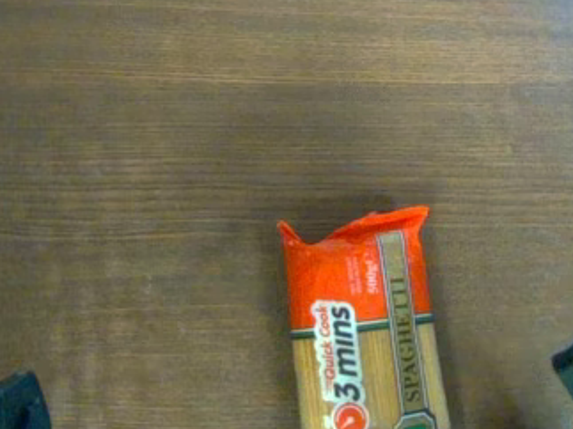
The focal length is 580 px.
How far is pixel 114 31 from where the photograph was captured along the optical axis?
0.410 metres

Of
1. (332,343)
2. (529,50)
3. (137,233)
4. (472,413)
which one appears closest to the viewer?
(332,343)

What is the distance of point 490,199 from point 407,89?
0.096 m

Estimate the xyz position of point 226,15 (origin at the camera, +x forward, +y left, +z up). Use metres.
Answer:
(0.412, 0.042, 0.143)

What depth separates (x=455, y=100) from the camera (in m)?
0.396

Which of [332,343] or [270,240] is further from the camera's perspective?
[270,240]

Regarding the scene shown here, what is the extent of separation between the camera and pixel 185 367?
0.358 metres

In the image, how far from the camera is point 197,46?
40.7cm

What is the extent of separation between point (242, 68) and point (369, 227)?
0.488 feet

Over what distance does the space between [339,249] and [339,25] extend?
172 millimetres

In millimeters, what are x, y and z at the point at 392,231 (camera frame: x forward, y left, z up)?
(343, -64, -10)

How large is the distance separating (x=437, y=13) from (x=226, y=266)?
0.779ft

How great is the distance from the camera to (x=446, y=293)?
366 mm

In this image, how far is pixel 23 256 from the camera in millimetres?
375

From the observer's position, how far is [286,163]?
0.387 meters

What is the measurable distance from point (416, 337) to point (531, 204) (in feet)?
0.426

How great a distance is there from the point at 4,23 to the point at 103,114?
9.9cm

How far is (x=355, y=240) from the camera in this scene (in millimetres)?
340

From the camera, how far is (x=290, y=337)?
36.3cm

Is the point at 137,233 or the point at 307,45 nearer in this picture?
the point at 137,233

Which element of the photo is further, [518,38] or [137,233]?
[518,38]

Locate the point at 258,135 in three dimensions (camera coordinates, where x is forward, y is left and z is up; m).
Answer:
(0.392, 0.018, 0.053)

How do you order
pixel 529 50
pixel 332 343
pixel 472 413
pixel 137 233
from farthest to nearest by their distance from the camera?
1. pixel 529 50
2. pixel 137 233
3. pixel 472 413
4. pixel 332 343
